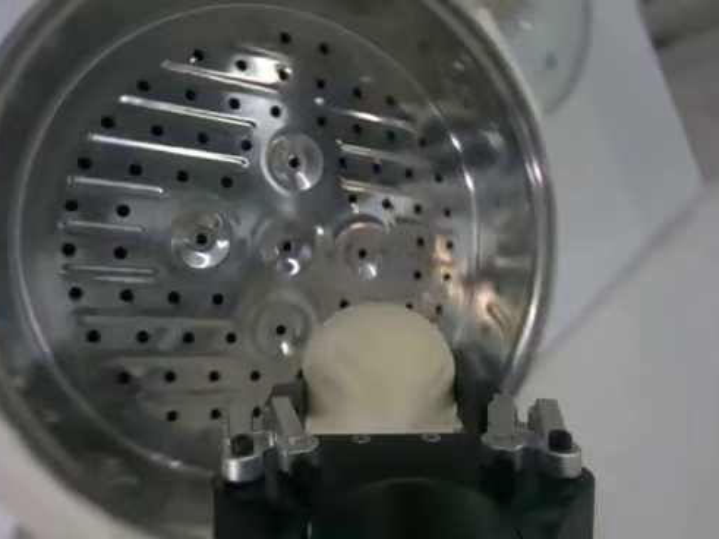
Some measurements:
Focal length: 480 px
How far does the camera sit from pixel (626, 226)? No need to be exact. Tell me briefly. Close to 627 millimetres.
Distance from the perforated tray @ (242, 235) to pixel (394, 139)? No need to be exact. Tell me briefly. Around 121 millimetres.
Checking: how far is the perforated tray @ (242, 235) from my camera right now? No need to be exact. Answer in a sentence. The depth is 287 millimetres.
What's the distance to pixel (75, 396) from the camera position? No need to be exact. Answer in a sentence. The camera is 256 millimetres from pixel (75, 396).
Estimate the distance between the camera and pixel (154, 84). No need to be exact. Tell me briefly. Approximately 265 millimetres.
Pixel (353, 507) vs pixel (394, 139): is the first one farther from the camera? (yes/no) No
distance camera pixel (194, 279)
No need to be exact. Tell me briefly. 277 millimetres from the camera.
How much distance separates the camera from pixel (577, 186)? No need to be exact. Tell me briefly. Approximately 590 millimetres.
